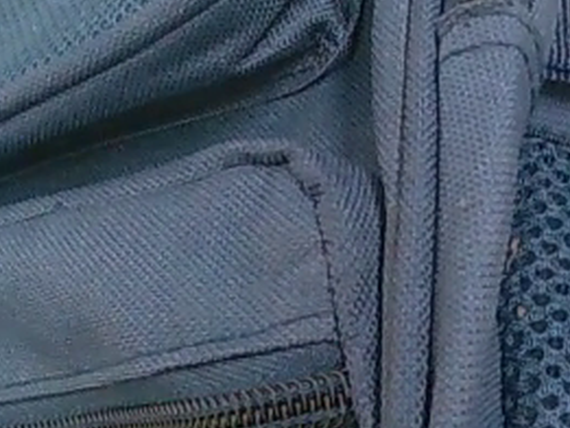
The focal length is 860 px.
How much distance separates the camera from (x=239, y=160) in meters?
0.135

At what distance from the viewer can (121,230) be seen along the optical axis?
14.3cm

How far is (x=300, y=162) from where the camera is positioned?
0.126 meters

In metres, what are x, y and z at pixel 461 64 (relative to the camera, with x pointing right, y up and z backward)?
(0.022, 0.019, -0.107)

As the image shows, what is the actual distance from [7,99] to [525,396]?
0.309 feet

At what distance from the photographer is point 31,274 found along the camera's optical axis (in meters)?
0.150

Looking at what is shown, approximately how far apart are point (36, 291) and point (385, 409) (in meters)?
0.075

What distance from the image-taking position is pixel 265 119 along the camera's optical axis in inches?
5.48

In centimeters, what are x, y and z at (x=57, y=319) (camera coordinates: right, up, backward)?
(-3.7, -1.8, -14.5)

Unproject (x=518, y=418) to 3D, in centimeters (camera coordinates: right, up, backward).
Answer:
(3.2, -2.8, -11.2)

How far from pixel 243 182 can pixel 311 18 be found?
26 millimetres

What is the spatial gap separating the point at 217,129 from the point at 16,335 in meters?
0.049

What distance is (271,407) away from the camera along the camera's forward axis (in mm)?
121

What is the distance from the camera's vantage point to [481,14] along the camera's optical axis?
10.8 cm

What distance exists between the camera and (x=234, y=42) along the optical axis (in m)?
0.133

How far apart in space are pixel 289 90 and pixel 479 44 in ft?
0.127

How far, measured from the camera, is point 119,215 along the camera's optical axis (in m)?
0.144

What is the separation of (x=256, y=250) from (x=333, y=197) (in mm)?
16
